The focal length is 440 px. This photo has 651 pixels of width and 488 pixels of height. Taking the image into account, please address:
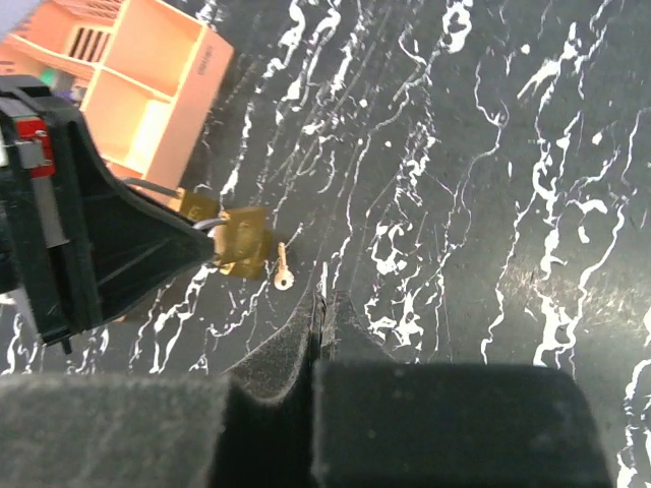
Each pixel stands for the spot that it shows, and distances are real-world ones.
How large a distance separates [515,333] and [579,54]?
0.677 ft

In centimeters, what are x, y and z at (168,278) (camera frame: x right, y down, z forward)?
(-8.4, 1.8, 24.1)

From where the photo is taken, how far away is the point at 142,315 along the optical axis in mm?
480

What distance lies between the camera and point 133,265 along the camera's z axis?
0.719 feet

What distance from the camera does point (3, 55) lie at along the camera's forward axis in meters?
0.588

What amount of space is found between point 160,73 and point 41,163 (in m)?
0.384

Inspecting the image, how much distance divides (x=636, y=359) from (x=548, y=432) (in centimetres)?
29.4

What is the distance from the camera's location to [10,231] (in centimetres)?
15.4

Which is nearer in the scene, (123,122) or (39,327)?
(39,327)

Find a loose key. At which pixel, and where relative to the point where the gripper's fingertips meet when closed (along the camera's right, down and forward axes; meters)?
[282, 268], offset (-0.039, 0.003, 0.251)

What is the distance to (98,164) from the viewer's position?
177 millimetres

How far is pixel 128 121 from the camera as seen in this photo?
48.4 cm

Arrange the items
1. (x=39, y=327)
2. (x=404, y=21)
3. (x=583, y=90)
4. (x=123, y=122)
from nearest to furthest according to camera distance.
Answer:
1. (x=39, y=327)
2. (x=583, y=90)
3. (x=404, y=21)
4. (x=123, y=122)

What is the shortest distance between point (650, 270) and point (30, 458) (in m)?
0.323

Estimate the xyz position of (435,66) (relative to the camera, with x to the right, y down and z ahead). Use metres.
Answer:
(0.092, -0.147, 0.362)

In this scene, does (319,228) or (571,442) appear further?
(319,228)

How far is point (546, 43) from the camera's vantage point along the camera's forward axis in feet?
1.051

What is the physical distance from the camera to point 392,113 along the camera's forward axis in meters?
0.374
